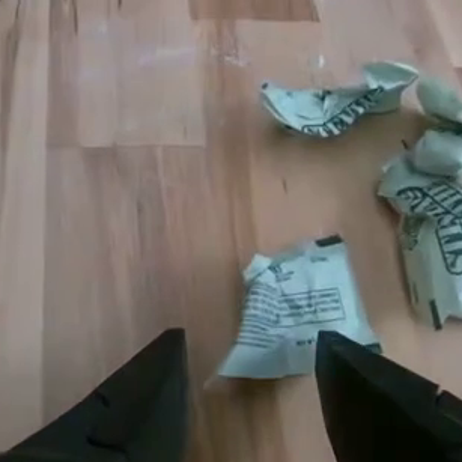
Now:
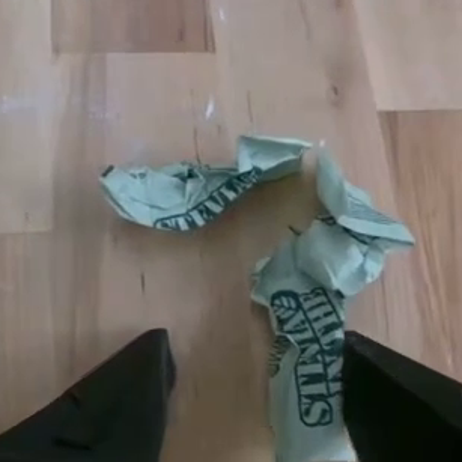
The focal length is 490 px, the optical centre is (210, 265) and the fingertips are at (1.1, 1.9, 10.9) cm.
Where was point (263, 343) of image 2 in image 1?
[391, 234]
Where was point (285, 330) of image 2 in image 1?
[416, 212]
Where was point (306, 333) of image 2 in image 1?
[437, 210]
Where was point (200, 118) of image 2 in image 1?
[315, 67]
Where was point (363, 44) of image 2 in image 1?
[435, 19]
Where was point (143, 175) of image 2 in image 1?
[289, 93]
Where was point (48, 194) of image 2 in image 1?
[200, 119]
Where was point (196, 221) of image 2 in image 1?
[332, 131]
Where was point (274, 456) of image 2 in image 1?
[427, 308]
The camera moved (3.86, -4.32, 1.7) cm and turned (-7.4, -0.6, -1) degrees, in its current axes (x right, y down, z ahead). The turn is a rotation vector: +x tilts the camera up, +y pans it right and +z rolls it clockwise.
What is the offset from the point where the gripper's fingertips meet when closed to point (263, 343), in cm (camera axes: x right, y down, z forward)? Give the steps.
Match in image 1: (391, 234)
Lens distortion: small
Without the rotation = (391, 234) rotated by (7.4, 0.6, 1) degrees = (401, 173)
Parallax in y = 173 - 343 = -170 px
Pixels from centre = 173 - 265 = -92 px
Depth = (focal length * move down - pixels from centre * move ahead) / parallax = (490 * (-4.32) - (-92) * 1.7) / (-170) = (-2116.8 - (-156.4)) / (-170) = -1960.4 / (-170) = 11.5 cm
Right of the camera = (x - centre x) * depth / focal length = (263 - 210) * 11.5 / 490 = 1.2 cm
Down from the camera = (y - centre y) * depth / focal length = (343 - 265) * 11.5 / 490 = 1.8 cm
From the fingertips = (right, down, depth) - fingertips = (1.2, 1.8, 11.5) - (1.1, 1.9, 10.9) = (0.1, -0.1, 0.6) cm
Between the fingers? maybe
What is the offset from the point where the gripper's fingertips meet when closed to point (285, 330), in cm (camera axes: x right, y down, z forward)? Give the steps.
Match in image 1: (416, 212)
Lens distortion: small
Without the rotation = (416, 212) rotated by (7.4, 0.6, 1) degrees = (428, 150)
Parallax in y = 150 - 330 = -180 px
Pixels from centre = 150 - 265 = -115 px
Depth = (focal length * move down - pixels from centre * move ahead) / parallax = (490 * (-4.32) - (-115) * 1.7) / (-180) = (-2116.8 - (-195.5)) / (-180) = -1921.3 / (-180) = 10.7 cm
Right of the camera = (x - centre x) * depth / focal length = (285 - 210) * 10.7 / 490 = 1.6 cm
Down from the camera = (y - centre y) * depth / focal length = (330 - 265) * 10.7 / 490 = 1.4 cm
From the fingertips = (right, down, depth) - fingertips = (1.6, 1.4, 10.7) - (1.1, 1.9, 10.9) = (0.5, -0.5, -0.2) cm
Between the fingers? yes
